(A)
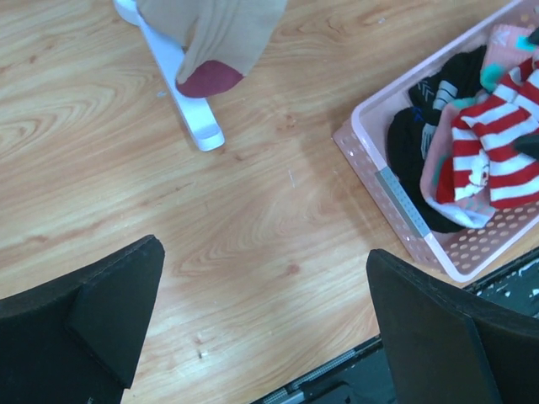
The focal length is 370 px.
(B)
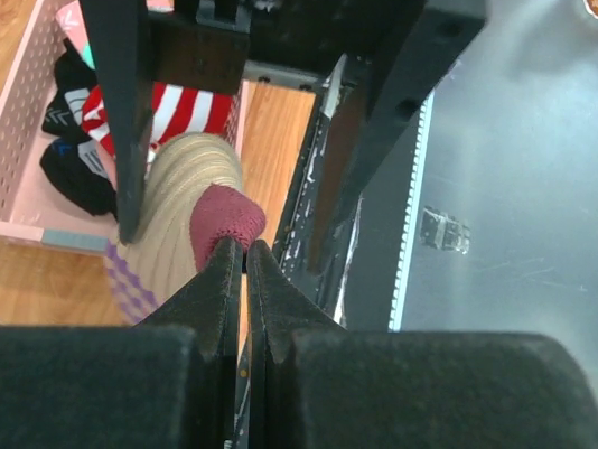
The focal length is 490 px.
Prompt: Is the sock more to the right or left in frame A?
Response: Right

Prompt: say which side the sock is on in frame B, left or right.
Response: Left

